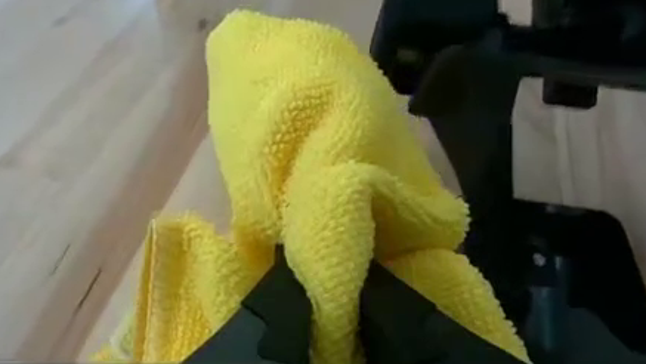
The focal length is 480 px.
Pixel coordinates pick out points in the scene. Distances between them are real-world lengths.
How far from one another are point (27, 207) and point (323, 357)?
0.204m

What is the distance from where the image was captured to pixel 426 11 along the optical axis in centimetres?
18.3

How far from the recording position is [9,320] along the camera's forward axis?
18.4cm

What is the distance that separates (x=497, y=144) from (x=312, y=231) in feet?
0.438

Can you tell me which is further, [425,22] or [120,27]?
[120,27]

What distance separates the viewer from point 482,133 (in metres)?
0.193

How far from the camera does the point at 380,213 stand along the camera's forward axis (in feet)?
0.298

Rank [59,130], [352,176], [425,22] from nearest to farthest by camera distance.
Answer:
[352,176] < [425,22] < [59,130]

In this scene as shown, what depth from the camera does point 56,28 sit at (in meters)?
0.314

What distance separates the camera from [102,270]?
0.204 metres

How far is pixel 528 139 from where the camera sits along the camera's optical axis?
285 millimetres

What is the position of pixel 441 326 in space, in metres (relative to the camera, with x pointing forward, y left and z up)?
(0.070, -0.017, -0.021)

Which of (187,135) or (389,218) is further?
(187,135)

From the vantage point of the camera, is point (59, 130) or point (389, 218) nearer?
point (389, 218)

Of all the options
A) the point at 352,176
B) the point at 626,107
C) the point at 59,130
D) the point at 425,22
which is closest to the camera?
the point at 352,176

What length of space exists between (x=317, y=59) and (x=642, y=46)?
15.3 cm

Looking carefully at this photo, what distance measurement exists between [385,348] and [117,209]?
0.630ft

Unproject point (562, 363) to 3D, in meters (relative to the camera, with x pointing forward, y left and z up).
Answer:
(0.194, -0.093, -0.071)

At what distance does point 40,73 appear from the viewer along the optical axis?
283 millimetres

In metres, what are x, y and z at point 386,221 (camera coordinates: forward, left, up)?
(0.092, -0.012, -0.007)

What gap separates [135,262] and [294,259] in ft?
0.485

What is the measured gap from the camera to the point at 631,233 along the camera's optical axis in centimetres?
24.8
